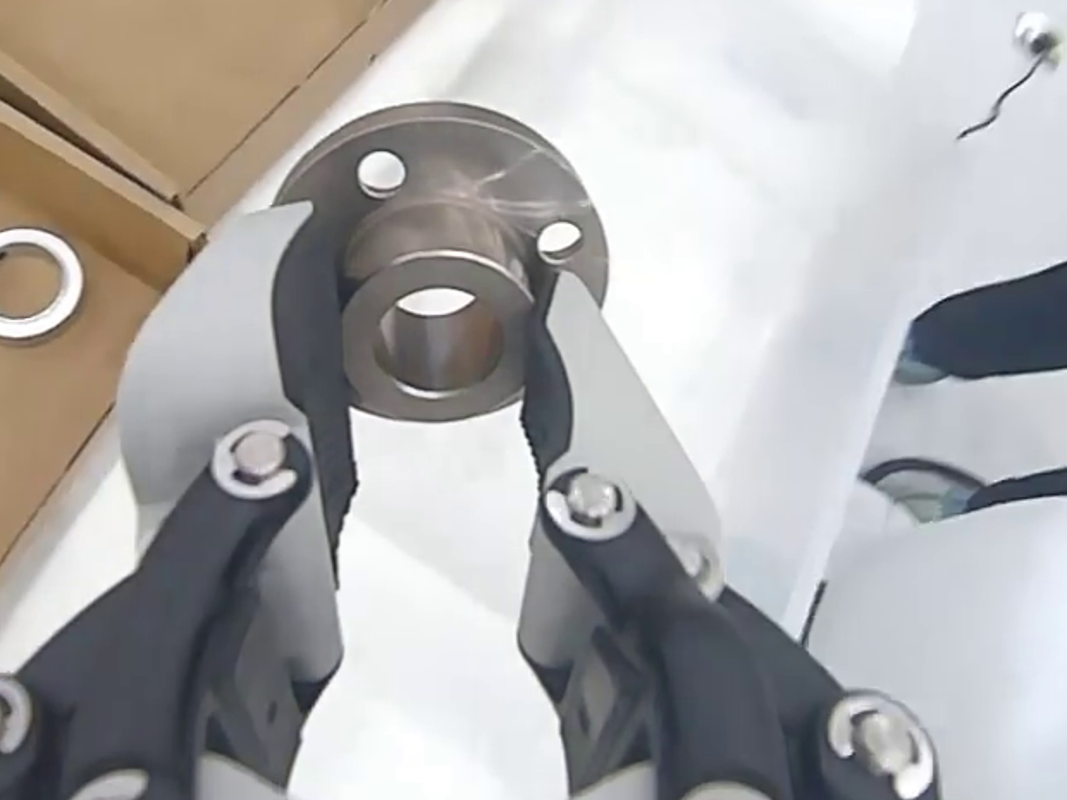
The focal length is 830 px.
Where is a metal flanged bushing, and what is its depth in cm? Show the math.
Position in the image: (446, 209)
Edge pixels: (400, 107), (509, 401)
Span in pixels = sqrt((509 - 400)^2 + (401 - 107)^2) = 314 px
Real span: about 5.1 cm
Depth = focal length * real span / span in pixels = 830 * 5.1 / 314 = 13.5 cm
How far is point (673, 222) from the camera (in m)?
0.47
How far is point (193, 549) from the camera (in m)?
0.08
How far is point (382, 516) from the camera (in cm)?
37.2
